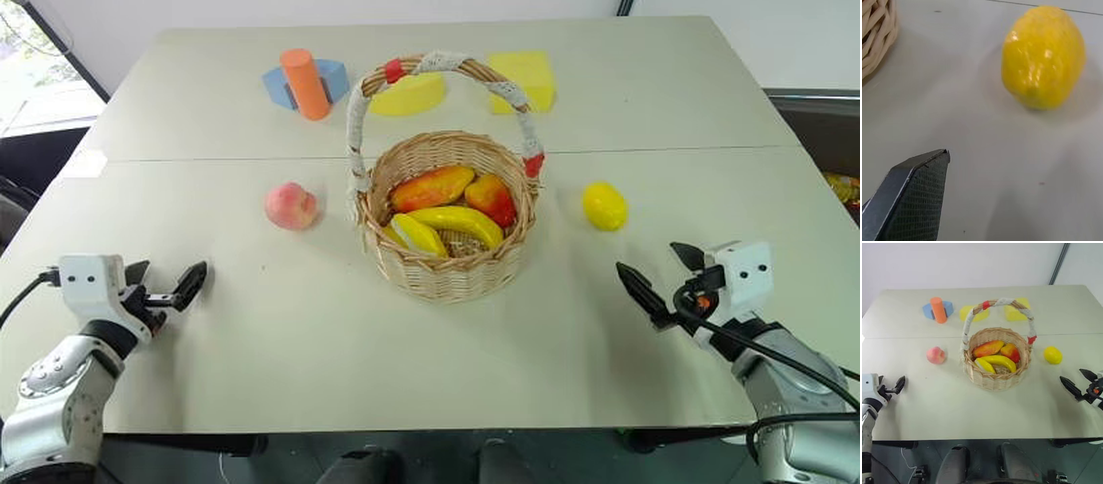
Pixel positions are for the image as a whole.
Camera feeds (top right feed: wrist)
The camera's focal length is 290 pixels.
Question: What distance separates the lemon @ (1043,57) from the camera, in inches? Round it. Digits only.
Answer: 6

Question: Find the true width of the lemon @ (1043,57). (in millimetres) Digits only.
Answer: 47

